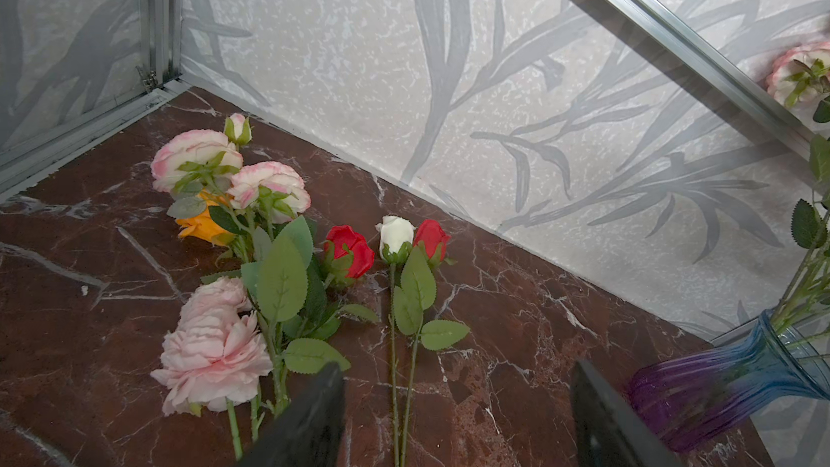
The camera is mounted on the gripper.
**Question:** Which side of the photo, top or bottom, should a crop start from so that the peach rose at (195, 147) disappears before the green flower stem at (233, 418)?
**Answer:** Top.

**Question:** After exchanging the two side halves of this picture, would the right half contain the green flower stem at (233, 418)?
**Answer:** Yes.

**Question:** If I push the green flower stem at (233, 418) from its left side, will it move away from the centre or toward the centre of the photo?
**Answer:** Toward the centre.

